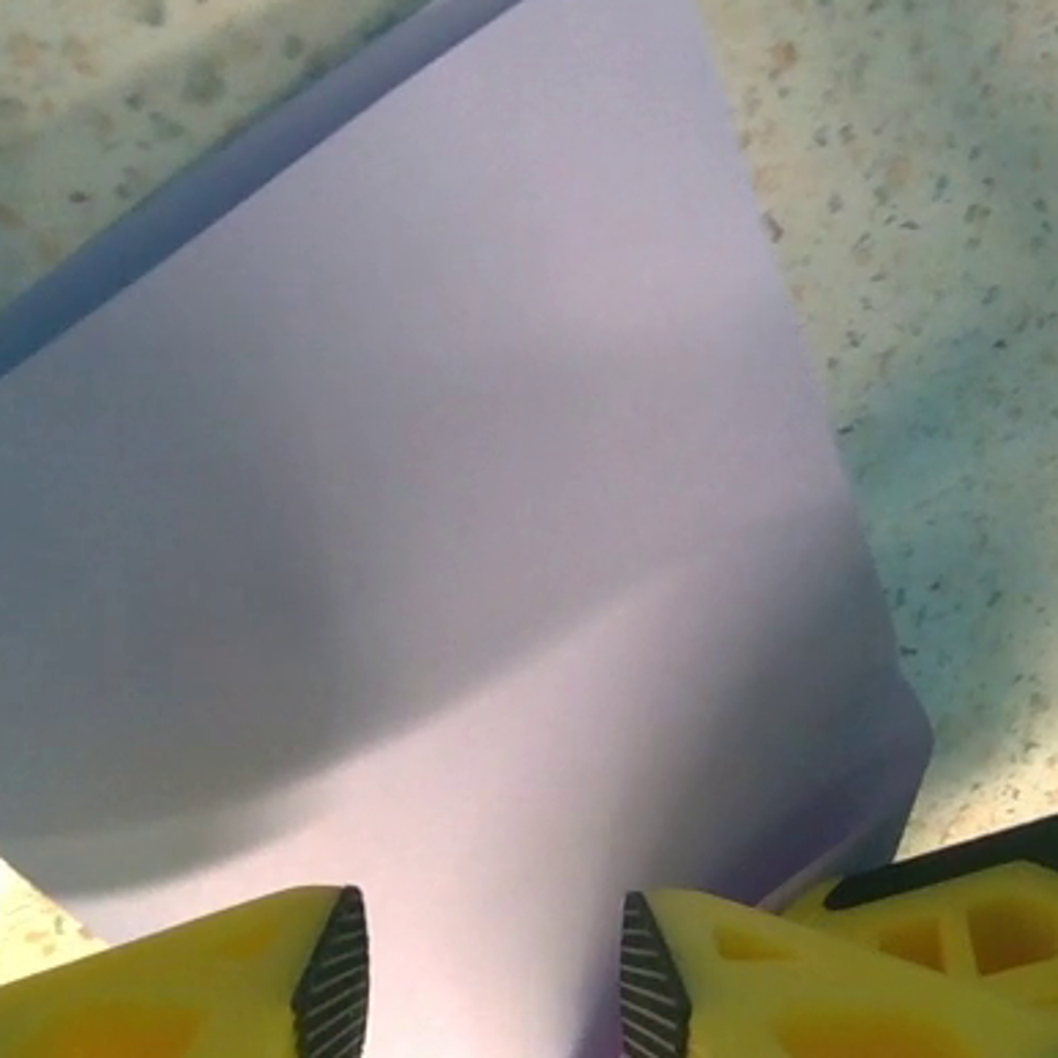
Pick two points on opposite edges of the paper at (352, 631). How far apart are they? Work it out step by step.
Physical span ≈ 11.1 cm
Opposite edges: (96, 930), (745, 175)
Span in the image = √((745 - 96)² + (930 - 175)²) = 996 px
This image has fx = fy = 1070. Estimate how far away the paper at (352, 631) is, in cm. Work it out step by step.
Distance from the camera = focal length × physical span / span in the image = 1070 × 11.1 / 996 = 11.9 cm
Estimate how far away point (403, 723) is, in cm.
12.1
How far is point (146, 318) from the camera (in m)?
0.096
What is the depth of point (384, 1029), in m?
0.131
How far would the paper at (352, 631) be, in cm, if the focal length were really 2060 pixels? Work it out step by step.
Distance from the camera = focal length × physical span / span in the image = 2060 × 11.1 / 996 = 23.0 cm
